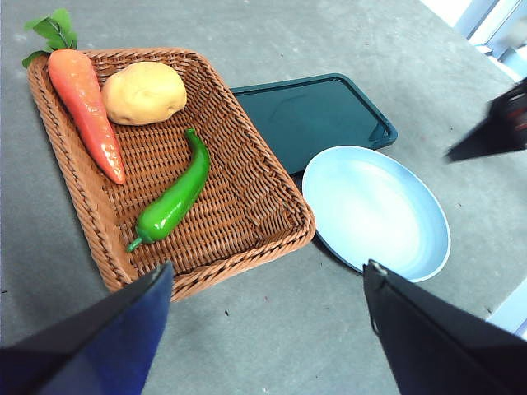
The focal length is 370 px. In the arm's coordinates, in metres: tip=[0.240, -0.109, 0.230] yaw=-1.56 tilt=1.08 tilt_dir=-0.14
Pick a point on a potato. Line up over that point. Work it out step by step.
Potato: pixel (144, 93)
Spot straight below the gripper: below the picture
Error right in the picture ≈ -0.095 m
Error up in the picture ≈ 0.272 m
Picture right, in the arm's axes = (cos(yaw), sin(yaw)) = (cos(-1.56), sin(-1.56)) = (0.011, -1.000)
Picture up, in the arm's axes = (-sin(yaw), cos(yaw)) = (1.000, 0.011)
Move = error right * picture right + error up * picture up = -0.095 * (0.011, -1.000) + 0.272 * (1.000, 0.011) = (0.271, 0.098) m
Goal = tip + move = (0.240, -0.109) + (0.271, 0.098) = (0.511, -0.011) m
Distance to move = sqrt(0.271^2 + 0.098^2) = 0.288 m
Lined up already (within 0.02 m)? 0.288 >= 0.02, so no
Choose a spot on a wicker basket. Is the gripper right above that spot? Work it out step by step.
Wicker basket: pixel (246, 206)
Spot straight below the gripper: below the picture
Error right in the picture ≈ 0.030 m
Error up in the picture ≈ 0.194 m
Picture right, in the arm's axes = (cos(yaw), sin(yaw)) = (cos(-1.56), sin(-1.56)) = (0.011, -1.000)
Picture up, in the arm's axes = (-sin(yaw), cos(yaw)) = (1.000, 0.011)
Move = error right * picture right + error up * picture up = 0.030 * (0.011, -1.000) + 0.194 * (1.000, 0.011) = (0.194, -0.028) m
Goal = tip + move = (0.240, -0.109) + (0.194, -0.028) = (0.434, -0.137) m
Distance to move = sqrt(0.194^2 + (-0.028)^2) = 0.196 m
Lined up (within 0.02 m)? 0.196 >= 0.02, so no
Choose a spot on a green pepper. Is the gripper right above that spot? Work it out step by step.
Green pepper: pixel (174, 202)
Spot straight below the gripper: below the picture
Error right in the picture ≈ -0.045 m
Error up in the picture ≈ 0.159 m
Picture right, in the arm's axes = (cos(yaw), sin(yaw)) = (cos(-1.56), sin(-1.56)) = (0.011, -1.000)
Picture up, in the arm's axes = (-sin(yaw), cos(yaw)) = (1.000, 0.011)
Move = error right * picture right + error up * picture up = -0.045 * (0.011, -1.000) + 0.159 * (1.000, 0.011) = (0.159, 0.047) m
Goal = tip + move = (0.240, -0.109) + (0.159, 0.047) = (0.399, -0.062) m
Distance to move = sqrt(0.159^2 + 0.047^2) = 0.166 m
Lined up (within 0.02 m)? 0.166 >= 0.02, so no
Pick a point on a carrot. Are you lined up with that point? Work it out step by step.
Carrot: pixel (85, 111)
Spot straight below the gripper: below the picture
Error right in the picture ≈ -0.142 m
Error up in the picture ≈ 0.234 m
Picture right, in the arm's axes = (cos(yaw), sin(yaw)) = (cos(-1.56), sin(-1.56)) = (0.011, -1.000)
Picture up, in the arm's axes = (-sin(yaw), cos(yaw)) = (1.000, 0.011)
Move = error right * picture right + error up * picture up = -0.142 * (0.011, -1.000) + 0.234 * (1.000, 0.011) = (0.232, 0.145) m
Goal = tip + move = (0.240, -0.109) + (0.232, 0.145) = (0.472, 0.036) m
Distance to move = sqrt(0.232^2 + 0.145^2) = 0.274 m
Lined up (within 0.02 m)? 0.274 >= 0.02, so no
